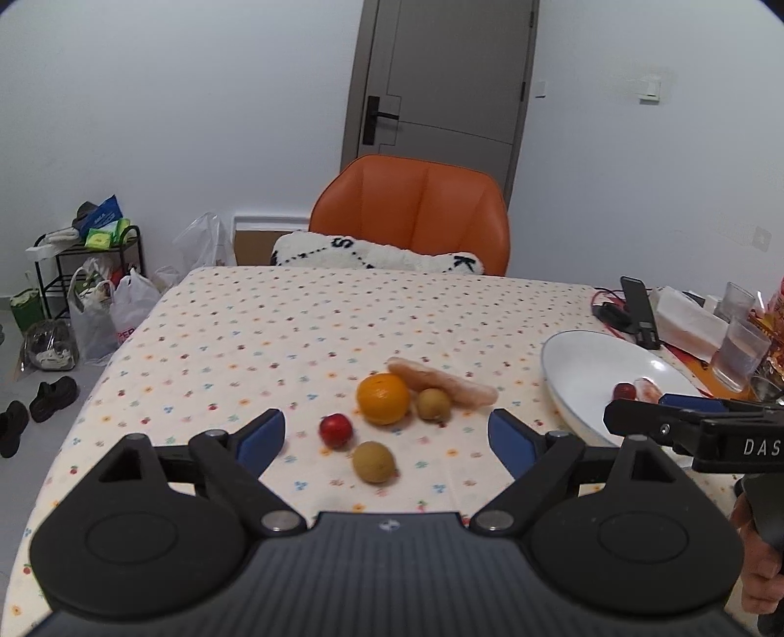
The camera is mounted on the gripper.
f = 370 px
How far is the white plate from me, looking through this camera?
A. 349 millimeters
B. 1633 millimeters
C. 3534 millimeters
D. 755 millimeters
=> A.
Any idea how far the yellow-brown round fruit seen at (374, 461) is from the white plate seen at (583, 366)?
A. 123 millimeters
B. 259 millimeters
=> B.
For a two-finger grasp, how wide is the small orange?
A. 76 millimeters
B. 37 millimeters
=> B.
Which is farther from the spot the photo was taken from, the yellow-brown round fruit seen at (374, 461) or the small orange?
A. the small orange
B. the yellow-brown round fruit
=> A.
